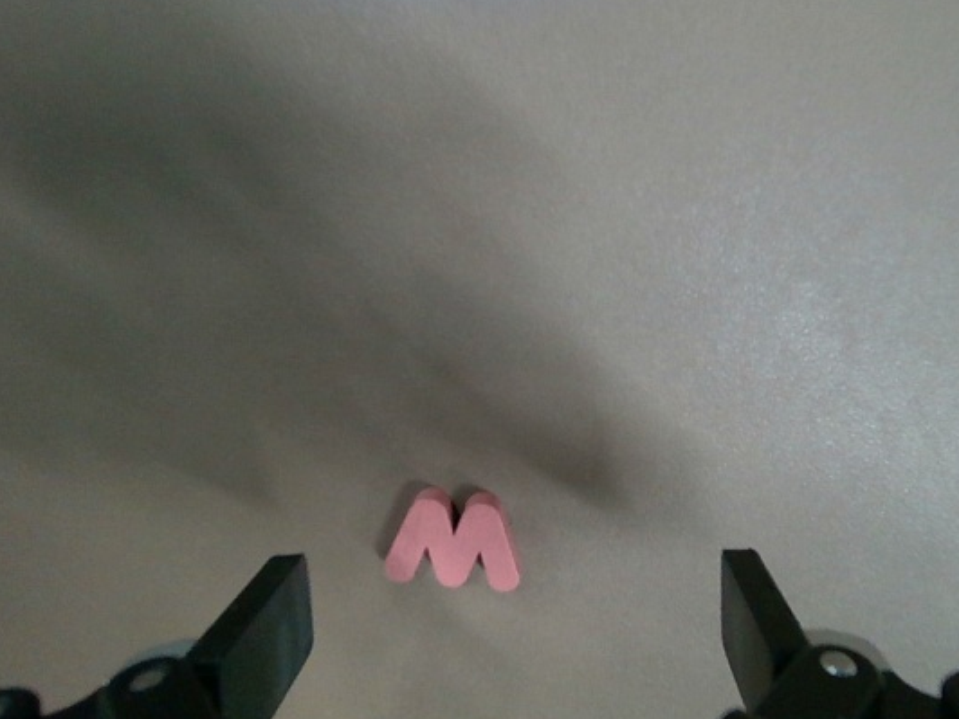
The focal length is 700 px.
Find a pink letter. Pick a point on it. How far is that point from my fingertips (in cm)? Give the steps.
Where the fingertips would meet: pixel (516, 561), depth ≈ 16.4 cm
Pink letter: pixel (424, 534), depth ≈ 18.3 cm
Ahead = object depth − fingertip depth = 18.3 − 16.4 = 1.9 cm
Right of the fingertips ≈ -2.6 cm
Down from the fingertips ≈ 0.0 cm
Distance = √(ahead² + right² + down²) = √(1.9² + (-2.6)² + 0.0²) = 3.2 cm
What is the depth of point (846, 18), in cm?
17.7
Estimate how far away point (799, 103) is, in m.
0.179
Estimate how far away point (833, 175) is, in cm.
18.1
